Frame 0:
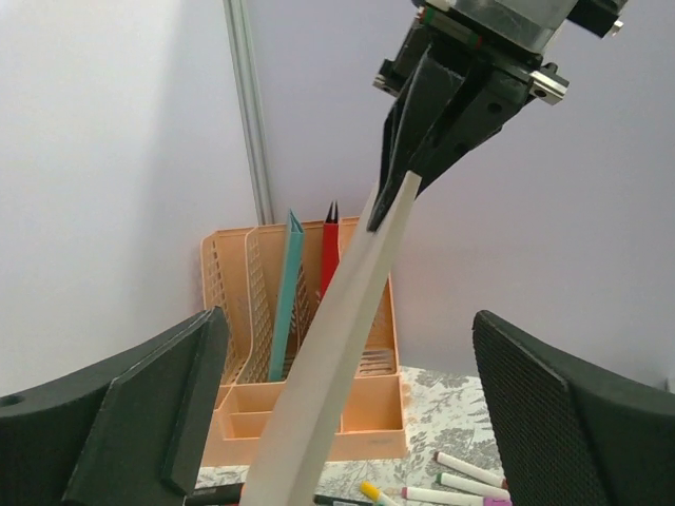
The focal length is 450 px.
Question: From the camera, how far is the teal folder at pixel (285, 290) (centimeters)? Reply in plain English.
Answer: 64.0 cm, roughly.

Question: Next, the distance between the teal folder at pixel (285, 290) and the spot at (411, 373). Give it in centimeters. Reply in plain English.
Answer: About 31.3 cm apart.

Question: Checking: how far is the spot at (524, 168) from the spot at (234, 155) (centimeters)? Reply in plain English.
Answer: Roughly 54.5 cm in a straight line.

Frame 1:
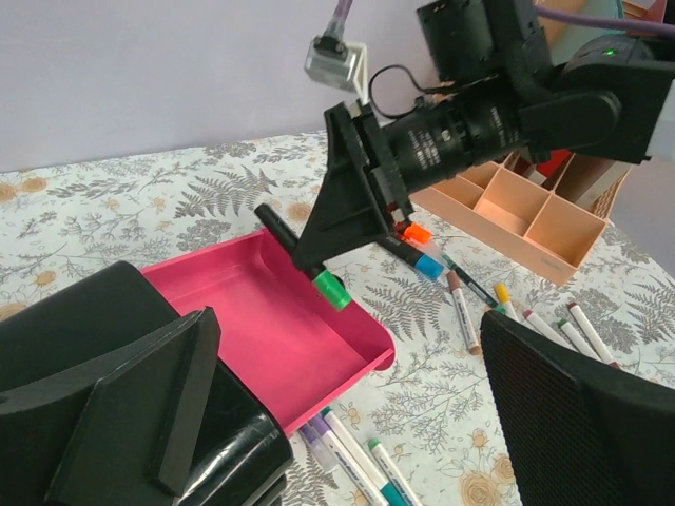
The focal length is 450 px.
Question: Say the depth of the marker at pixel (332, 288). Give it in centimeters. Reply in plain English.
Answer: The camera is 37.4 cm from the marker at pixel (332, 288).

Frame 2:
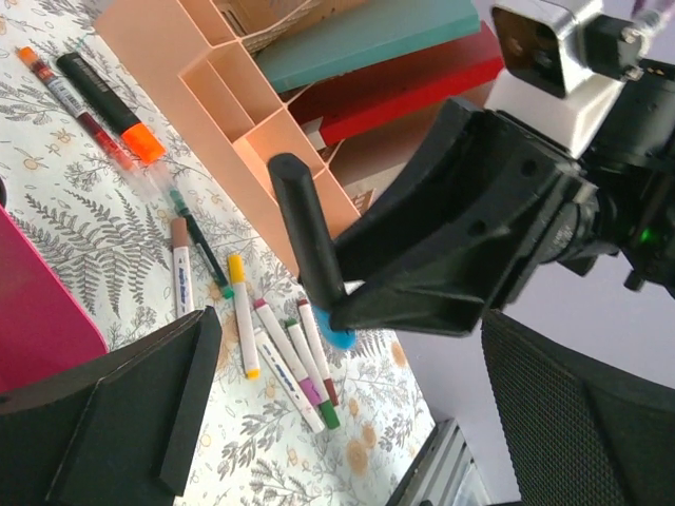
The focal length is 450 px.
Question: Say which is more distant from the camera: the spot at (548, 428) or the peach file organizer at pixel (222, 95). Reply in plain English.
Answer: My answer is the peach file organizer at pixel (222, 95).

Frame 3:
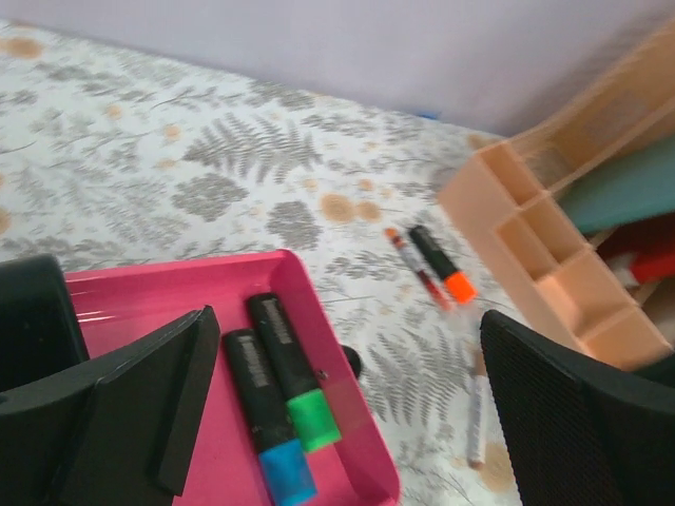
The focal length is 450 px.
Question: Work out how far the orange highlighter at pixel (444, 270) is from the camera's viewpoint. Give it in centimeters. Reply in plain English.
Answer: The camera is 51.6 cm from the orange highlighter at pixel (444, 270).

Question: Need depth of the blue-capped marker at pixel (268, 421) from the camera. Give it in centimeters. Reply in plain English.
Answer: Estimated at 25.5 cm.

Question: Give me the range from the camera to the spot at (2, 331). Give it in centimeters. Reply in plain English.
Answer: Looks like 17.9 cm.

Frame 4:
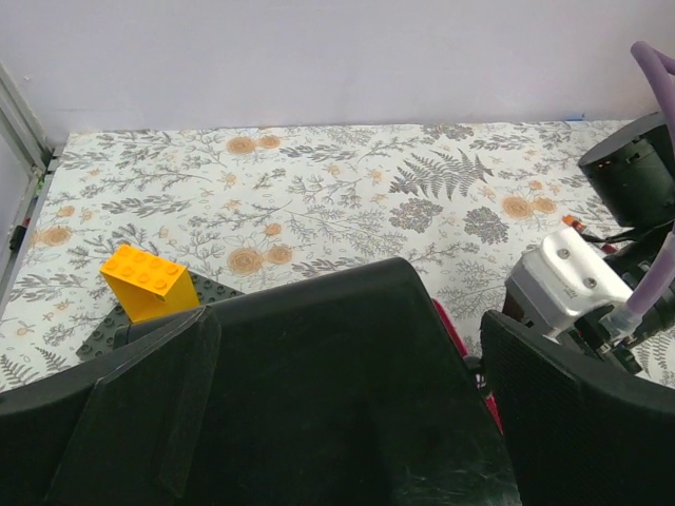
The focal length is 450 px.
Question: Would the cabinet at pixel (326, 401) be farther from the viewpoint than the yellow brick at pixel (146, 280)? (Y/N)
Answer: N

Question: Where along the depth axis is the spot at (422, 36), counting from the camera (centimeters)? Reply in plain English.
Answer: The depth is 58.8 cm.

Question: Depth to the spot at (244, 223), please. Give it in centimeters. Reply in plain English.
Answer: Estimated at 56.0 cm.

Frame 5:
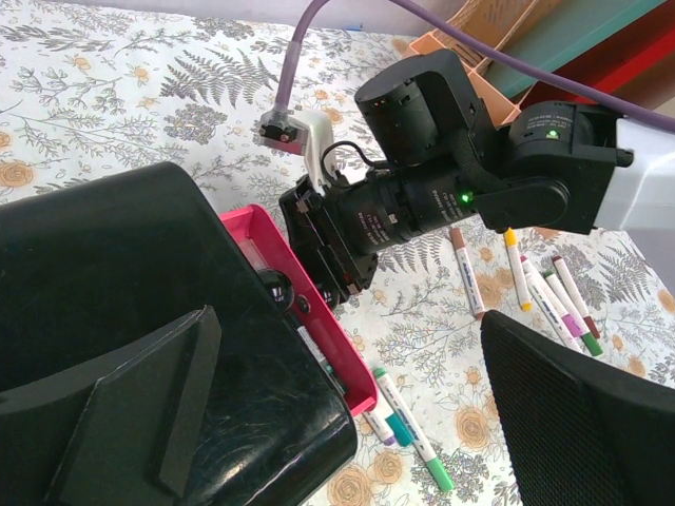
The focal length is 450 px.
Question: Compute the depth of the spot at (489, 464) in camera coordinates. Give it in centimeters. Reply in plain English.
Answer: Its depth is about 43.3 cm.

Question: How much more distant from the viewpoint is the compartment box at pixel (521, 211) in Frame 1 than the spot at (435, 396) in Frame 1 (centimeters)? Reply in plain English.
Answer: by 16.9 cm

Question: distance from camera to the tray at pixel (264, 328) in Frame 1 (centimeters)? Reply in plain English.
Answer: Approximately 38.8 cm.

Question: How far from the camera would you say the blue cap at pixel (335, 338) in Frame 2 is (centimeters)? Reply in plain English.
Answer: It's about 22.1 cm away.

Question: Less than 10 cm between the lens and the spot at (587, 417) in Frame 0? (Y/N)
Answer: Y

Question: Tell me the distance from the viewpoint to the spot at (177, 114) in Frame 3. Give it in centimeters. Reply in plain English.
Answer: About 49.6 cm from the camera.

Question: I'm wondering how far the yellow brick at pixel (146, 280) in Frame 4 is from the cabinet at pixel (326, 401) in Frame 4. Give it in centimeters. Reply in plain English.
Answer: About 20.6 cm apart.

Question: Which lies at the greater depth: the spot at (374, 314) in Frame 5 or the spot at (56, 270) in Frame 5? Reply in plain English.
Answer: The more distant is the spot at (374, 314) in Frame 5.

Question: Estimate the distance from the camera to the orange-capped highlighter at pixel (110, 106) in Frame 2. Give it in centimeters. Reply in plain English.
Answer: It's roughly 39.3 cm from the lens.

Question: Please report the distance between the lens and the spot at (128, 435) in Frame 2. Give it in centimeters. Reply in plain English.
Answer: That's 9.1 cm.

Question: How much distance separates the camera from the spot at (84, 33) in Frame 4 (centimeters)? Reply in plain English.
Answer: Approximately 54.1 cm.

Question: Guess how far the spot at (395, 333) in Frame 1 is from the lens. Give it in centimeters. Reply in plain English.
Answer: It's about 54.1 cm away.

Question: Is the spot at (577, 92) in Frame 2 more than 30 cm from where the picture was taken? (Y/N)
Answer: N

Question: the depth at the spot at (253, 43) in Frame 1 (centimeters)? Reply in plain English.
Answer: 63.6 cm.

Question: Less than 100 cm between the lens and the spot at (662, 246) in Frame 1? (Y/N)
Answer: Y

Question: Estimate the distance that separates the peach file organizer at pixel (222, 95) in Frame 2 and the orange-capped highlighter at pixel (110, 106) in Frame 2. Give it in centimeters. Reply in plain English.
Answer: Looks like 11.2 cm.

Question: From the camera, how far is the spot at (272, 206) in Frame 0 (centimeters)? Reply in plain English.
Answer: I'd estimate 97.9 cm.

